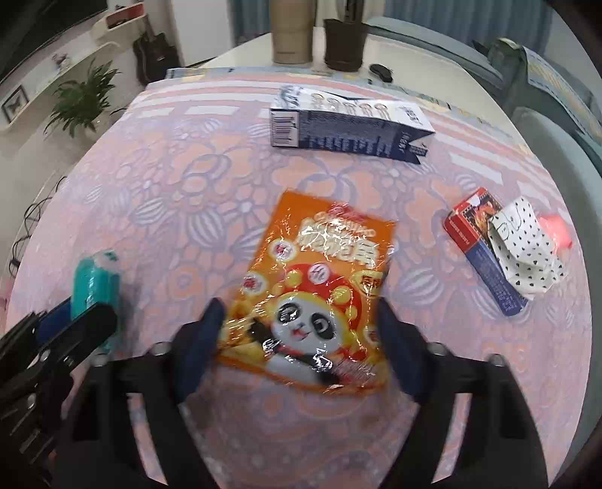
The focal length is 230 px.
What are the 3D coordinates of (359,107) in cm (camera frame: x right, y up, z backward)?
(4.7, 10.9, -15.7)

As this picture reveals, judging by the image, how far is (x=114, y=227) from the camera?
5.57 inches

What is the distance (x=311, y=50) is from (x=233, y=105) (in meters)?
0.202

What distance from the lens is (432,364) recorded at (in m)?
0.064

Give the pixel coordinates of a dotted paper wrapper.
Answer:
[527, 248]

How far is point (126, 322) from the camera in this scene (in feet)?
0.356

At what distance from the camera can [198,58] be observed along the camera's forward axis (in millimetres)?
1312

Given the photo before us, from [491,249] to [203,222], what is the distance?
19.1cm

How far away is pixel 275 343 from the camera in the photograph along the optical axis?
0.102 metres

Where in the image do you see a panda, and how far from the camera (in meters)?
(316, 290), 0.114 meters

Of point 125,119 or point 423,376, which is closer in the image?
point 423,376

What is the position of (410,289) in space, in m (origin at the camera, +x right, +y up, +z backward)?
(0.064, -0.026, -0.123)

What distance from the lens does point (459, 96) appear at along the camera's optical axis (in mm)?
295

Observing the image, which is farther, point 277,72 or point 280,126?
point 277,72

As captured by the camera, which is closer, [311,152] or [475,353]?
[475,353]

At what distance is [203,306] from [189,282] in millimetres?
18

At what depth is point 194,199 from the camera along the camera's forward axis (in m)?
0.153

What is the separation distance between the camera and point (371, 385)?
0.310 feet

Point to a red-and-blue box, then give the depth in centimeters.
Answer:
(482, 248), 11.8 centimeters

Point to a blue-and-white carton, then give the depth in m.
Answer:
[346, 124], 0.154 m

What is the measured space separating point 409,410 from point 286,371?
70 mm
